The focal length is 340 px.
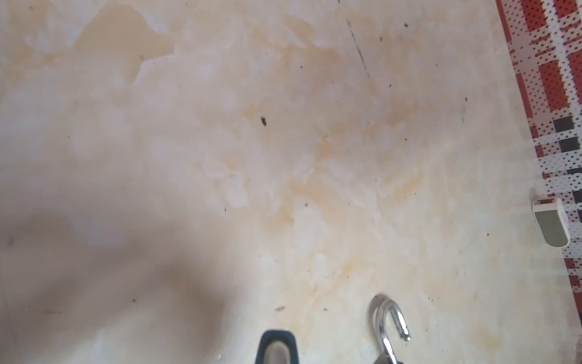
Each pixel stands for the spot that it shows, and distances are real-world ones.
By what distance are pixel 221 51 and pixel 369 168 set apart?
0.126 metres

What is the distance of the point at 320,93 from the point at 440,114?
0.160 metres

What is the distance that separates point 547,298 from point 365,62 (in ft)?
1.324

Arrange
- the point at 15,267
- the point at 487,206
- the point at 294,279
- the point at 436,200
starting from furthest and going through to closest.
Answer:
the point at 487,206, the point at 436,200, the point at 294,279, the point at 15,267

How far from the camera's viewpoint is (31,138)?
0.386ft

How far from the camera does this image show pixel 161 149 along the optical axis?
0.487ft

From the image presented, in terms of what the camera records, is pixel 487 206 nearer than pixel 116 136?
No

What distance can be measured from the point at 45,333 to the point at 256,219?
99mm

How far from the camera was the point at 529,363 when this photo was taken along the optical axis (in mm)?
378

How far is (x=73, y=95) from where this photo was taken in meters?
0.129

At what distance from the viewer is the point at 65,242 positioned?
0.388 feet

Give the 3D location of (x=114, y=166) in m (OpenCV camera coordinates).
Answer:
(-0.072, -0.006, 0.134)

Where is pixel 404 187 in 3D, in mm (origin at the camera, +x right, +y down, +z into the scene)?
(88, 5, 270)

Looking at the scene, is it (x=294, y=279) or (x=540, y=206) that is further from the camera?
(x=540, y=206)

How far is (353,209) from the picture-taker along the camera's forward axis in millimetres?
226

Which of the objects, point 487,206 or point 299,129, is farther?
point 487,206

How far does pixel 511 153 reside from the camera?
437 millimetres

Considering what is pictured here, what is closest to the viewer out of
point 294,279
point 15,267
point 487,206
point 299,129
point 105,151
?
point 15,267

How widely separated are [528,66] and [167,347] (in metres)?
0.617

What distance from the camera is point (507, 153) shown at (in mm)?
430

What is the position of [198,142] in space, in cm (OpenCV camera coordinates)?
(-4.5, -1.7, 16.1)

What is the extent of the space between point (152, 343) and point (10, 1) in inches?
5.15

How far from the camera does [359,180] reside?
0.774 ft
